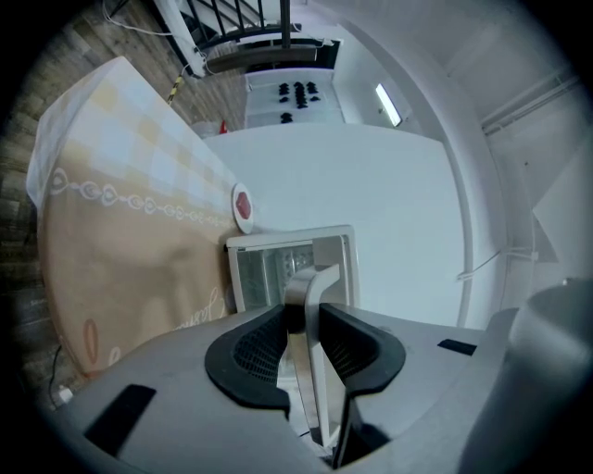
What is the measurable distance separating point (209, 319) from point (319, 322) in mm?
200

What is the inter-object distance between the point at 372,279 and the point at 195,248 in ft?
2.29

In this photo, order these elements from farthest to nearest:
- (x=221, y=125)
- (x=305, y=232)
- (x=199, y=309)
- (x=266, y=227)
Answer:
1. (x=221, y=125)
2. (x=266, y=227)
3. (x=305, y=232)
4. (x=199, y=309)

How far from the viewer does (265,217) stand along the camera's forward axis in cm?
60.7

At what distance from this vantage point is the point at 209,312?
7.68 inches

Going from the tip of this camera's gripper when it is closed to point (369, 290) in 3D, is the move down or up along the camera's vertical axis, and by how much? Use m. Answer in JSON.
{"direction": "down", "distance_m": 0.210}

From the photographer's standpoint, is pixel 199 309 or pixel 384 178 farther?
pixel 384 178

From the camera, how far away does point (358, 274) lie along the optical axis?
253mm

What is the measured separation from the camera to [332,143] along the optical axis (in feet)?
2.08

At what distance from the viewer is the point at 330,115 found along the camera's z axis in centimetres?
260.2

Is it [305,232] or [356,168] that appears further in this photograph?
[356,168]

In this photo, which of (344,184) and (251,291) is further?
(344,184)

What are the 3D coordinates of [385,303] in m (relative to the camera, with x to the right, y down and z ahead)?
(0.441, 0.347, 0.621)

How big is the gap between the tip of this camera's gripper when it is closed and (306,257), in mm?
177

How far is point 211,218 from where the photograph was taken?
242mm

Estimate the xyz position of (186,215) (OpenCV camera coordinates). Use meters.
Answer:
(-0.167, -0.031, 0.172)

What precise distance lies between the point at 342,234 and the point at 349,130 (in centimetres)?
72.2

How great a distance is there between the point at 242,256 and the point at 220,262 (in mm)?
49

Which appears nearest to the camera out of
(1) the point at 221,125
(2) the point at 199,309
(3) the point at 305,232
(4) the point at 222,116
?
(2) the point at 199,309

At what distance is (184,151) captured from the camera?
0.520ft

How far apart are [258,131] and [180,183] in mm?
671

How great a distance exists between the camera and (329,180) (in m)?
0.63

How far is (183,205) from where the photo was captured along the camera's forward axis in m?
0.17

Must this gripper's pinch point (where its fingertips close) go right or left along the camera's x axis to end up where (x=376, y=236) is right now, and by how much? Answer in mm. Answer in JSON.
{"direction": "right", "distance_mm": 358}

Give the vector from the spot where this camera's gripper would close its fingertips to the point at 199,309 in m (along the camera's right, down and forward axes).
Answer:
(-0.161, 0.058, 0.062)

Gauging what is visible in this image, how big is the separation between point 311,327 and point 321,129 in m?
0.85

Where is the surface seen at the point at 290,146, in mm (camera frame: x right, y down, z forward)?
(-49, -444, 626)
